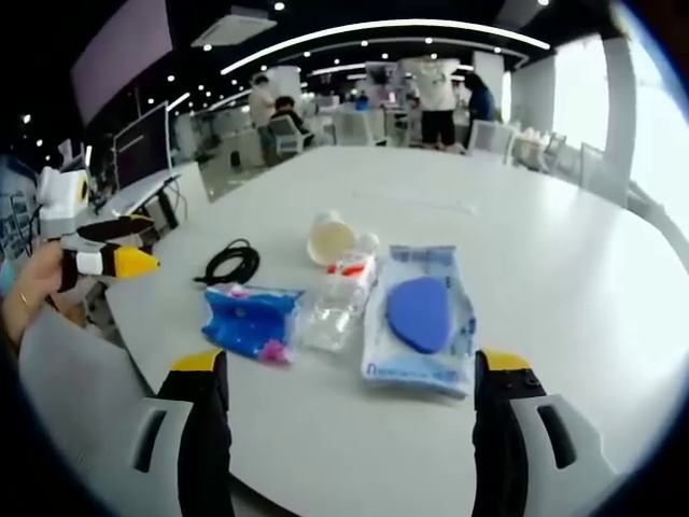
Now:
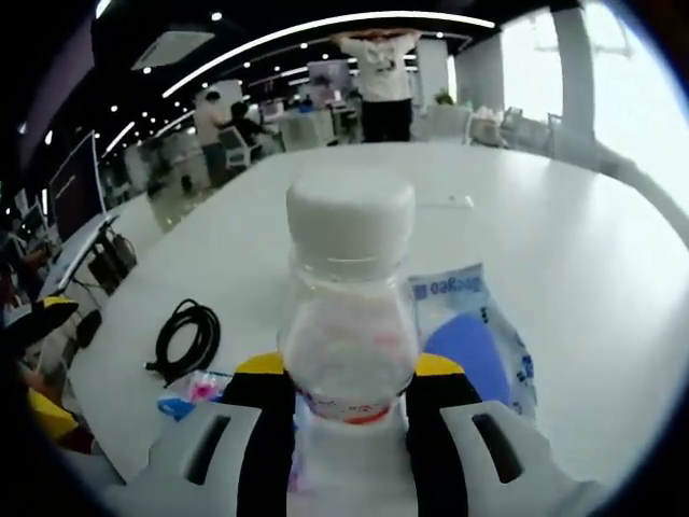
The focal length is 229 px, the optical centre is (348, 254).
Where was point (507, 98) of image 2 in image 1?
[556, 123]
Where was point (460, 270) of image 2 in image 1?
[435, 247]
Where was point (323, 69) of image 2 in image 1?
[380, 69]
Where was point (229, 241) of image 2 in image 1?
[276, 209]
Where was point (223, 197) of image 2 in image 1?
[274, 175]
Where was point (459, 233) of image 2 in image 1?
[453, 228]
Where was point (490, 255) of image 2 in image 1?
[472, 248]
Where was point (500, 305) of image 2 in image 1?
[461, 278]
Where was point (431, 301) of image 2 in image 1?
[410, 264]
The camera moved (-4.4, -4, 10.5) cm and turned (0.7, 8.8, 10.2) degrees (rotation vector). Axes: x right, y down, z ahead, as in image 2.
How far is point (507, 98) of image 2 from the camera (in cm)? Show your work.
Same point in image 1: (556, 123)
Lens distortion: too large to triangulate
Estimated depth ≈ 247.5 cm
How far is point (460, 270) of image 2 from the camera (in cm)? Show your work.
Same point in image 1: (435, 247)
Lens distortion: too large to triangulate
Estimated depth ≈ 22.0 cm
